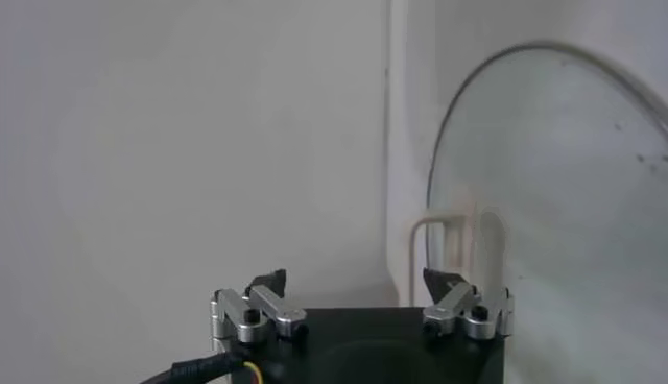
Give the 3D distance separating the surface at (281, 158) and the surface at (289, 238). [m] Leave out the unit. 0.152
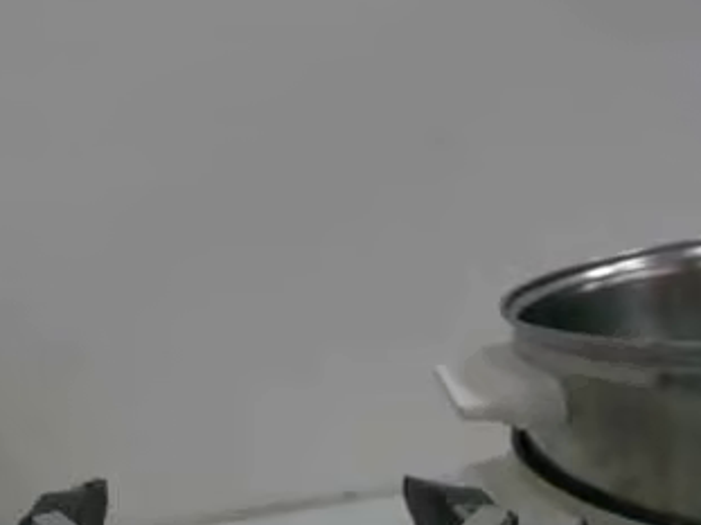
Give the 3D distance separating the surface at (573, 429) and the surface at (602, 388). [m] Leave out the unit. 0.032
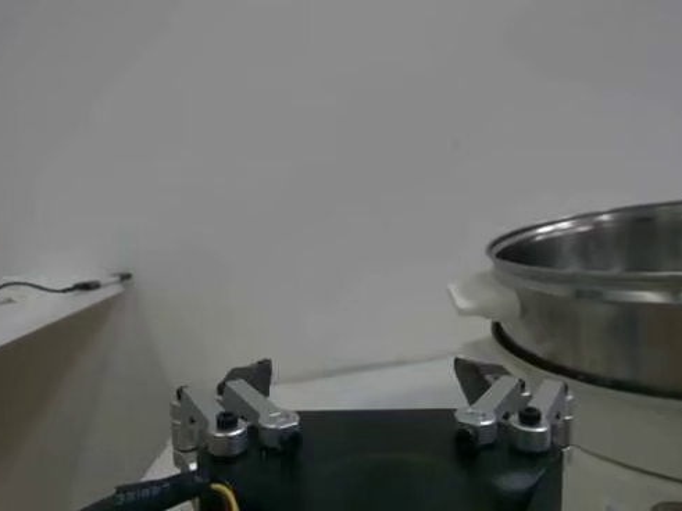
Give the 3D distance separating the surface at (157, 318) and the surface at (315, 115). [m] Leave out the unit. 0.413
